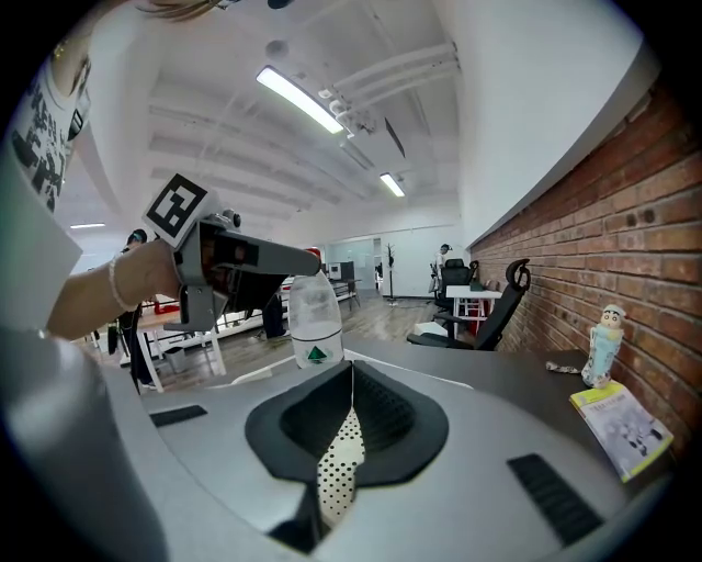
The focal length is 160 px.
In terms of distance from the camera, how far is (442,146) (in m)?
2.25

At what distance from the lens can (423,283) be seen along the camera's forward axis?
4.57m

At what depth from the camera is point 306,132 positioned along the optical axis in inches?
88.31

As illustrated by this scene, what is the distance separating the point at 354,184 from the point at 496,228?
3896 mm

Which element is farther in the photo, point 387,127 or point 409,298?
point 409,298

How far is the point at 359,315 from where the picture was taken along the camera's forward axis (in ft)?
12.11

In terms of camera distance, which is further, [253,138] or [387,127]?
[253,138]

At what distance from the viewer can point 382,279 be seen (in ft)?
17.17

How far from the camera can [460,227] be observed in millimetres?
3965

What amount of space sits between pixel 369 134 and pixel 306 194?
379.3 centimetres

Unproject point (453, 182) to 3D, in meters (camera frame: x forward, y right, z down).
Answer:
(3.487, 2.541, -2.466)

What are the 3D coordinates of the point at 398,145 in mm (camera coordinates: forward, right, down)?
(1973, 654, -1947)

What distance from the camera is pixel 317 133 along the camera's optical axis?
2.30 m

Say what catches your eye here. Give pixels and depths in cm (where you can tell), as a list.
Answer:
- thin slit (351, 368)
- bottle (315, 319): 18.1 cm

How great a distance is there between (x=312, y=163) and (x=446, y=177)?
3.14 meters

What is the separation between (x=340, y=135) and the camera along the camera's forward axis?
1852mm

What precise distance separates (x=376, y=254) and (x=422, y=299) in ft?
6.74

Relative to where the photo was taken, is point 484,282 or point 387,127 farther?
point 484,282
